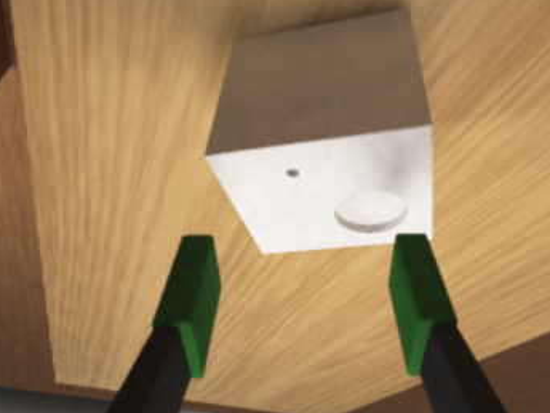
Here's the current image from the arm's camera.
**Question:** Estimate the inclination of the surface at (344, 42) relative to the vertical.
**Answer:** approximately 0°

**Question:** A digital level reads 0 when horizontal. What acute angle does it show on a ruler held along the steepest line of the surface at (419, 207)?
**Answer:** approximately 0°

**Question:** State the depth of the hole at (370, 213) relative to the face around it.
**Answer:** approximately 5 mm

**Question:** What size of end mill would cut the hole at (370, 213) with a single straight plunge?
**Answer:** approximately 32 mm

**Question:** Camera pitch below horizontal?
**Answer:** approximately 36°

